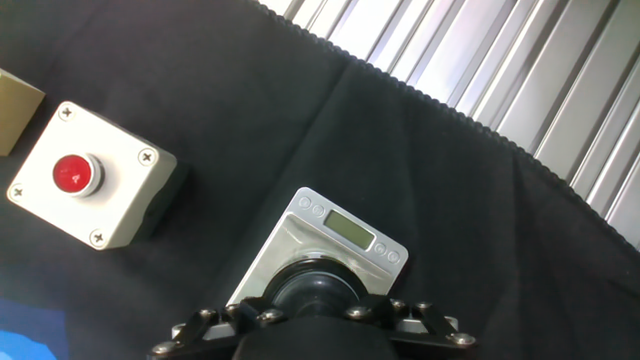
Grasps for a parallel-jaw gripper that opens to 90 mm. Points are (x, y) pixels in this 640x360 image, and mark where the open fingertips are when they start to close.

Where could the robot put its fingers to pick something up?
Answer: [[61, 235], [129, 119]]

